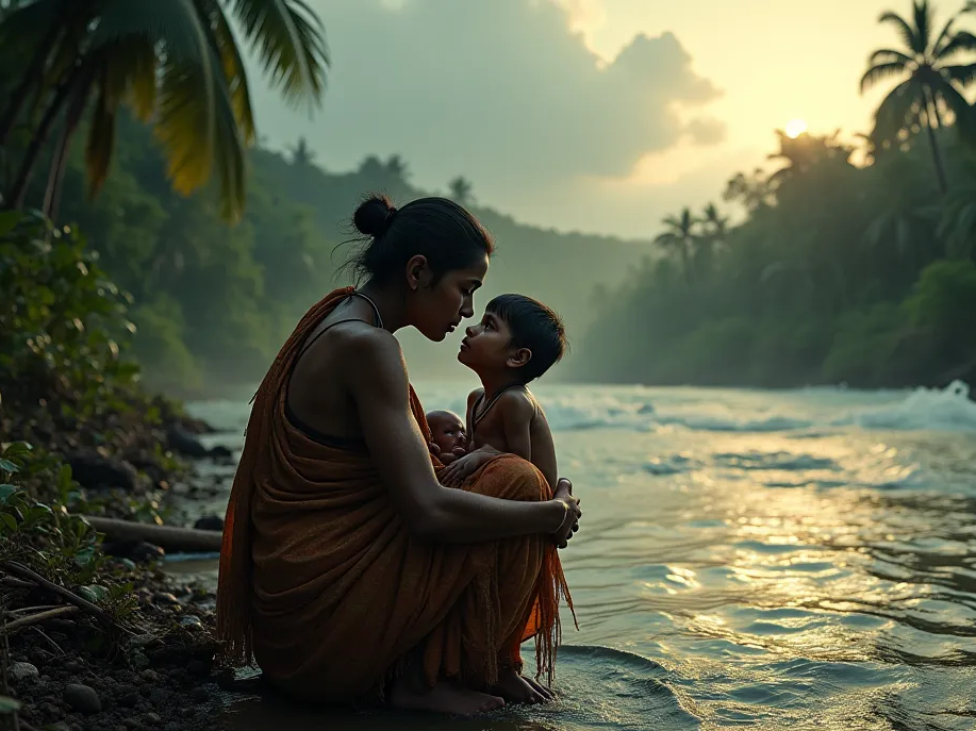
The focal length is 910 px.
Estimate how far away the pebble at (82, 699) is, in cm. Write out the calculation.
Endpoints: (63, 698), (100, 698)
Actual span ≈ 8.5 cm
Apparent span = 100 − 63 = 37 px
Depth = focal length × actual span / apparent span = 910 × 8.5 / 37 = 209.1 cm
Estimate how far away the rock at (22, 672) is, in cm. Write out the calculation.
Endpoints: (9, 671), (38, 671)
Actual span ≈ 7.0 cm
Apparent span = 38 − 9 = 29 px
Depth = focal length × actual span / apparent span = 910 × 7.0 / 29 = 219.7 cm
